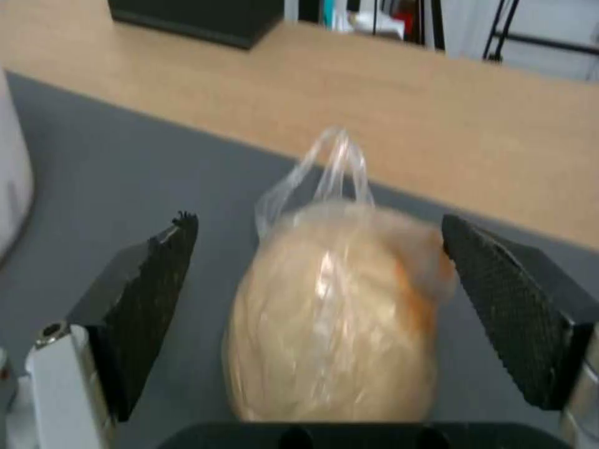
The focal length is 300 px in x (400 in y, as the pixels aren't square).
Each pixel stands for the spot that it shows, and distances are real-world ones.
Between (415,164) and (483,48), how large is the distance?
2.614m

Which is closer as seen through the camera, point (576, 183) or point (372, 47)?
point (576, 183)

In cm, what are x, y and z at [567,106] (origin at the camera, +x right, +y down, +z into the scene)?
(28.4, -9.3, 31.9)

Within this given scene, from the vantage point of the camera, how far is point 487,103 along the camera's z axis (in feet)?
1.029

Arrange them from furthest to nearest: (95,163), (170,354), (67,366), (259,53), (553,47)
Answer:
(553,47) > (259,53) > (95,163) > (170,354) > (67,366)

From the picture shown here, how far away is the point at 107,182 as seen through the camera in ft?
0.693

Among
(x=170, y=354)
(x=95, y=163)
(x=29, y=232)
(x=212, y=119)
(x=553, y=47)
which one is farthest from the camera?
(x=553, y=47)

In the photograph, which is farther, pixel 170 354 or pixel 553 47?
pixel 553 47

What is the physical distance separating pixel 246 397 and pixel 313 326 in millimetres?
31

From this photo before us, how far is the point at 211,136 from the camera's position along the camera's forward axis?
0.817ft

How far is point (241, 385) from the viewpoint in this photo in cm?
10.6

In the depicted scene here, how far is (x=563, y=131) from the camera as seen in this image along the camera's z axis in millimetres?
285

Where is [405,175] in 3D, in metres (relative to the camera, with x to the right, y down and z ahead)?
(0.081, -0.027, 0.231)

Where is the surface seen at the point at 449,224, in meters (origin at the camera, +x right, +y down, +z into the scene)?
(0.062, 0.001, 0.126)

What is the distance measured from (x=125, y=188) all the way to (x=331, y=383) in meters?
0.183

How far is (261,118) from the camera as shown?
27.1 centimetres

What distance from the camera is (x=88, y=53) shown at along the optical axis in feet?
1.109

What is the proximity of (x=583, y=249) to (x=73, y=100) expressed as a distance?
0.407 meters

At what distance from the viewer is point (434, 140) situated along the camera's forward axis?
0.867 feet

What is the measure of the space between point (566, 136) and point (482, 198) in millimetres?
140

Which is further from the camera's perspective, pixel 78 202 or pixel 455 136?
pixel 455 136

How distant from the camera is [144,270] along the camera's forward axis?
3.51 inches

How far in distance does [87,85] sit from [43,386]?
0.307m
